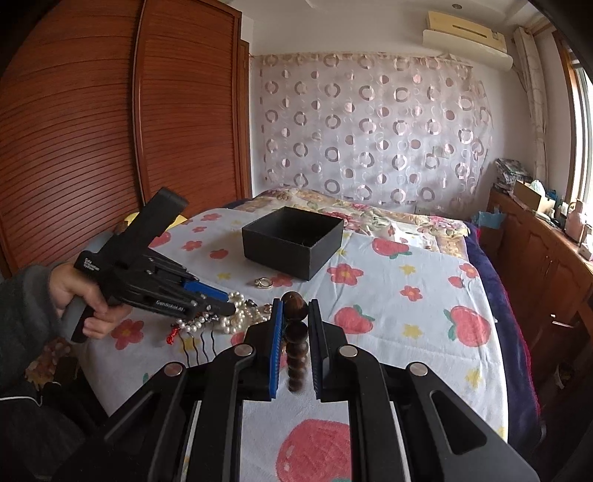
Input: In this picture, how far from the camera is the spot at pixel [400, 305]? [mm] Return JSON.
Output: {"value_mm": 284}
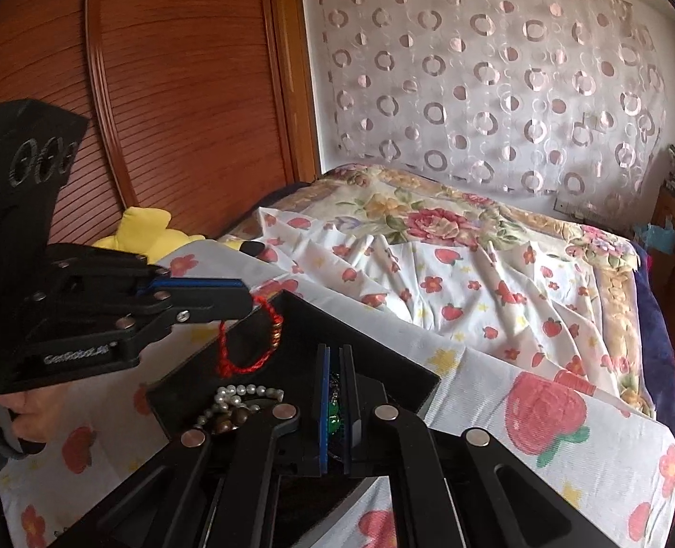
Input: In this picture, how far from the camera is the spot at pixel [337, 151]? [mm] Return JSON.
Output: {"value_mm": 2106}
